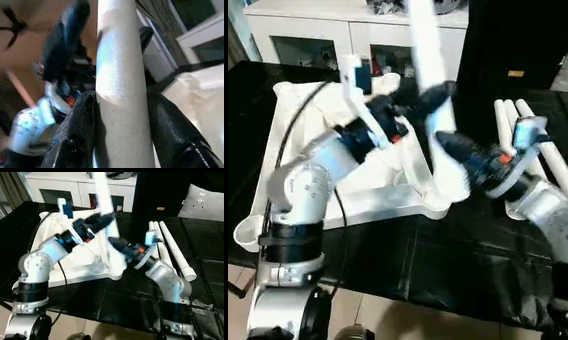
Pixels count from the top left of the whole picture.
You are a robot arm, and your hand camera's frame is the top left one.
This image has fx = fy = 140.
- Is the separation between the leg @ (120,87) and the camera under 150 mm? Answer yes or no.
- yes
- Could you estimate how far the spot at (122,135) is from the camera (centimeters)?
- It's roughly 8 cm from the lens.
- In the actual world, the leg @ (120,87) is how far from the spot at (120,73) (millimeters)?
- They're about 11 mm apart.
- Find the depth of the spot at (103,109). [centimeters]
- I'd estimate 9 cm.
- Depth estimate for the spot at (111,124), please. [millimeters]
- 84 mm.
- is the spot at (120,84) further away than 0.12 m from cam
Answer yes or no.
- no
